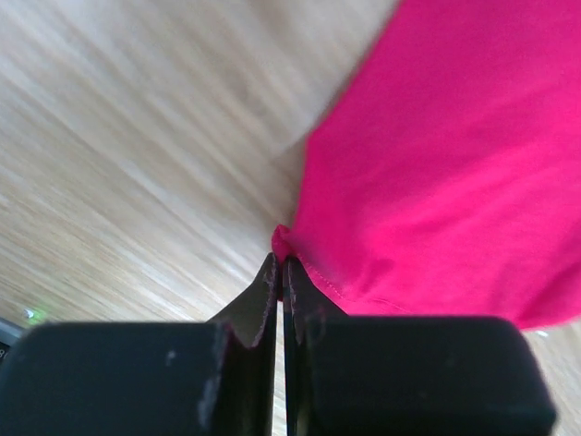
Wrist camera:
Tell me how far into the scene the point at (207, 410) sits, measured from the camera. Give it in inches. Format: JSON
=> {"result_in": 1.3}
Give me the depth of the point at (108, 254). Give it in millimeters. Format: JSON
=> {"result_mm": 154}
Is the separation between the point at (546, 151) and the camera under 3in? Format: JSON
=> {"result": false}
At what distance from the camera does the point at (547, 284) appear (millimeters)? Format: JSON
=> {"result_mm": 188}
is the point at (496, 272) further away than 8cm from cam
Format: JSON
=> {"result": true}
